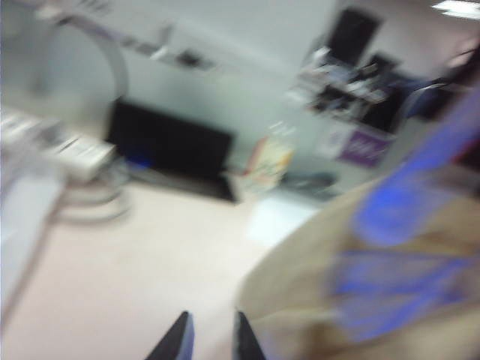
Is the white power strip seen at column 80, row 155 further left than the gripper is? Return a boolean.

true

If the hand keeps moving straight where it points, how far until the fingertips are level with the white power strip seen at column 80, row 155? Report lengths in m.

about 0.357 metres

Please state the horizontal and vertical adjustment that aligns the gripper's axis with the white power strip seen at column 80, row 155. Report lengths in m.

left: 0.220 metres and down: 0.116 metres

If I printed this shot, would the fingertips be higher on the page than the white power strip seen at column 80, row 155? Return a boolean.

false

